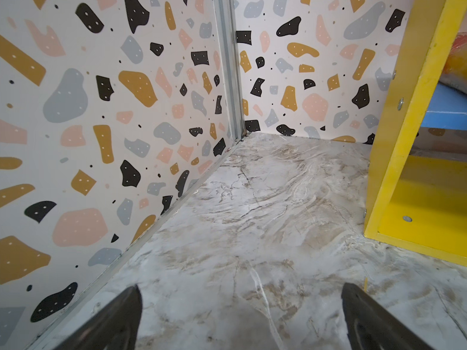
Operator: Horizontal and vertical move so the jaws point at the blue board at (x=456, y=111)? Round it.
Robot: That's 0.16 meters to the right and 0.07 meters up.
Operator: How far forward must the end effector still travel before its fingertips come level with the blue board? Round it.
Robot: Something like 0.09 meters.
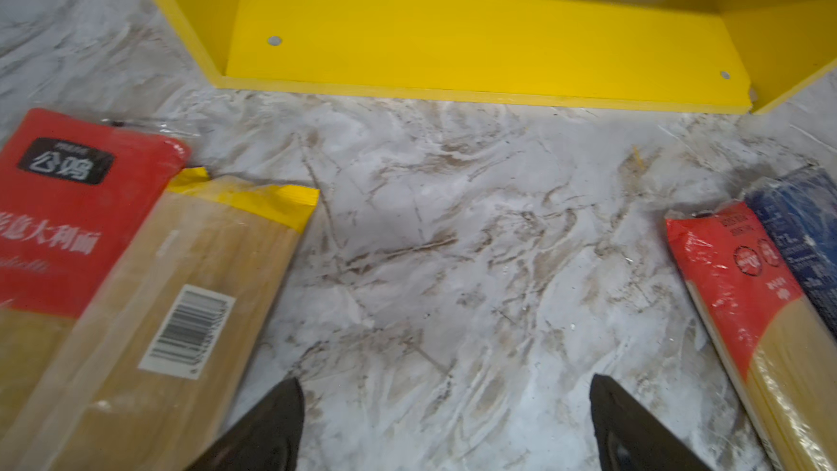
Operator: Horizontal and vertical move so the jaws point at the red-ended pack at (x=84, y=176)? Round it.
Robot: That's 0.20 meters to the left and 0.03 meters up.
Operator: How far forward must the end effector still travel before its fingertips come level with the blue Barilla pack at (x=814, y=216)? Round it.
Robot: Something like 0.16 meters.
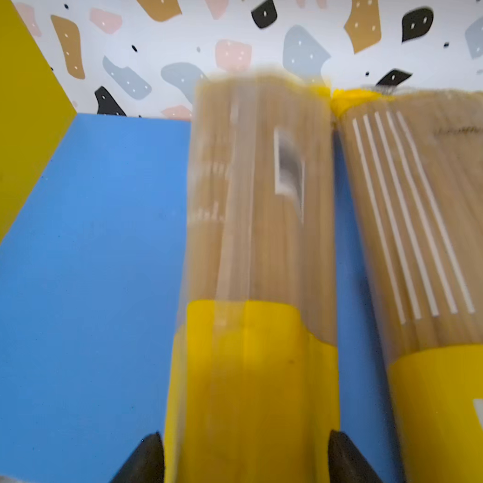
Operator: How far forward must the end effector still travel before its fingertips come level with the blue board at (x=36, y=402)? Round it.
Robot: Something like 0.04 meters.
